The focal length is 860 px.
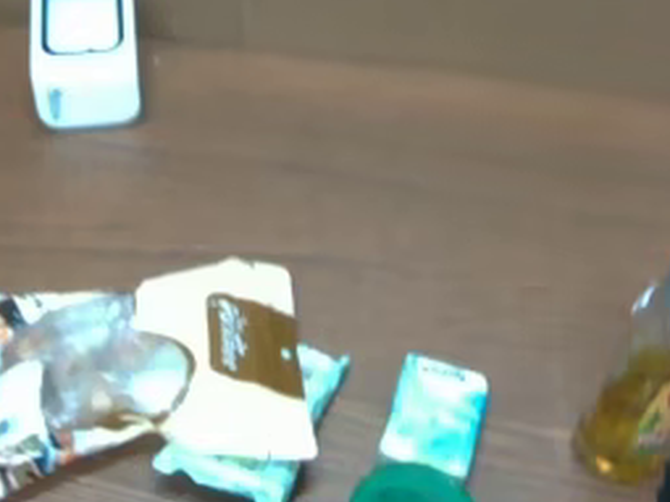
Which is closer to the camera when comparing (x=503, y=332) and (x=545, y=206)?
(x=503, y=332)

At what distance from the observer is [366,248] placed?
65.4 centimetres

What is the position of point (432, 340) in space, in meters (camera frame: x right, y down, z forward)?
(0.065, 0.060, 0.600)

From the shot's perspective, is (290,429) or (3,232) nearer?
(290,429)

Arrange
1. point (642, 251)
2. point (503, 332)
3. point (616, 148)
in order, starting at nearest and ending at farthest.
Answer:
point (503, 332) < point (642, 251) < point (616, 148)

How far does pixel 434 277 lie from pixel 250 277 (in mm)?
140

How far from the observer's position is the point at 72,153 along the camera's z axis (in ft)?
2.33

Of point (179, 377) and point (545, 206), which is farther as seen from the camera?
point (545, 206)

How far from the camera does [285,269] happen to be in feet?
2.08

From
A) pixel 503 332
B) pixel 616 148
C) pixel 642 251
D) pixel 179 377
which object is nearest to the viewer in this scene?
pixel 179 377

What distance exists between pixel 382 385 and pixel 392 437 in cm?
6.0

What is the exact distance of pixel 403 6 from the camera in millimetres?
769

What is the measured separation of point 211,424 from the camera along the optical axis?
0.49 meters

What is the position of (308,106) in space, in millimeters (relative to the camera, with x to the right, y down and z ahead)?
(-25, -132, 767)

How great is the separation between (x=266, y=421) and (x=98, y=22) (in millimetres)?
398

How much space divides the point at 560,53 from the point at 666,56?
0.09 metres

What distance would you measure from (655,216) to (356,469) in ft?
1.08

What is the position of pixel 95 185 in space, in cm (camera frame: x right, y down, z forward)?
(-19.7, -5.4, 68.5)

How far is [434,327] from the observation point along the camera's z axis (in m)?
0.61

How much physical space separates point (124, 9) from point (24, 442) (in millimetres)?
397

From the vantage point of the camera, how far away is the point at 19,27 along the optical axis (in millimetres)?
835

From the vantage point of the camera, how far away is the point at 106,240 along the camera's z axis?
0.64m

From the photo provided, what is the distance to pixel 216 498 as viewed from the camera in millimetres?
512
